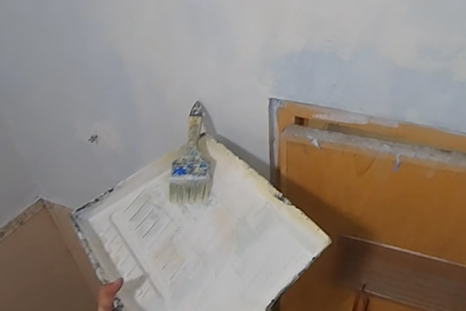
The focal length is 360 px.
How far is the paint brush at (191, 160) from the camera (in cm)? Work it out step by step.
Edges: (195, 101), (195, 202)
Actual size across the line of sight ≈ 19.4 cm
Size in the image = 202 - 101 = 101 px
Distance = focal length · actual size / size in the image = 360 · 19.4 / 101 = 69.1 cm
